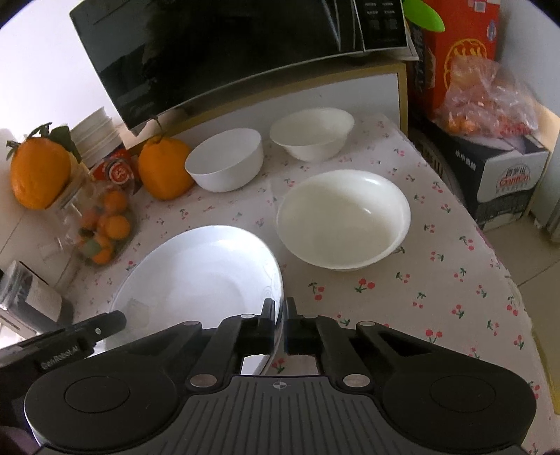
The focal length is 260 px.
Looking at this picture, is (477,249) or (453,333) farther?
(477,249)

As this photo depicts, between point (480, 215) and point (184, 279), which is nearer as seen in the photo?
point (184, 279)

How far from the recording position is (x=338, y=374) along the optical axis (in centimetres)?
5.9

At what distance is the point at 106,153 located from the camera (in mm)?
335

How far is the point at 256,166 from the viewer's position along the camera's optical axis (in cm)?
33.0

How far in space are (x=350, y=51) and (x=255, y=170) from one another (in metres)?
0.225

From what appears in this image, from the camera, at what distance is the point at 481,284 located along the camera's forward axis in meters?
0.176

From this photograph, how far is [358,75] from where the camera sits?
0.358 metres

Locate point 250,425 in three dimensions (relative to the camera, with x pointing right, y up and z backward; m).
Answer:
(-0.006, -0.037, -0.042)

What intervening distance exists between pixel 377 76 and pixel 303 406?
47.2 cm

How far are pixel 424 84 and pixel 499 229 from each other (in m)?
0.423

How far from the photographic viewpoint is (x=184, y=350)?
7.2 cm

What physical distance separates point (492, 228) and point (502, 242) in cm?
4.7

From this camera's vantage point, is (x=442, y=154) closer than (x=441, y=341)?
No

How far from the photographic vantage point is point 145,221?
14.26 inches

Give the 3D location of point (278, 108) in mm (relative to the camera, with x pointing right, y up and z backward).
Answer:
(-3, 220, -392)

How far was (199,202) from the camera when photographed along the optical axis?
1.167 feet

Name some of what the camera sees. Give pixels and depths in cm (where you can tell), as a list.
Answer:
- red box [458,52]: 35.1 cm
- wide cream bowl [345,218]: 26.6 cm
- white bowl [225,159]
- microwave [223,52]: 28.0 cm
